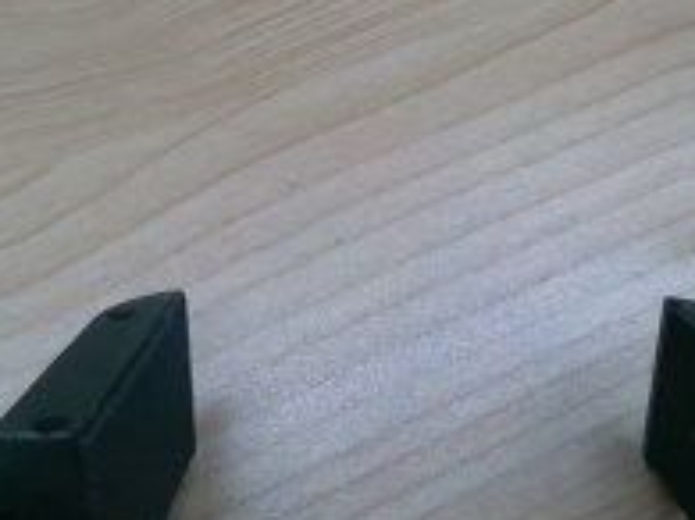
Tell me how far into the scene the table near (308, 94) sits, measured from the camera. Measure in cm. Roughly is fine. Format: JSON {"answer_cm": 15}
Is the point at (8, 432) in front of the point at (518, 439), as seen from the camera? Format: JSON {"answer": true}
whats closer to the camera the point at (326, 486) or the point at (294, 51)
Format: JSON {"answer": "point at (326, 486)"}
how far apart the point at (222, 80) and the point at (326, 486)
Measure in cm. Roughly is fine. Format: JSON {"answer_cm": 8}
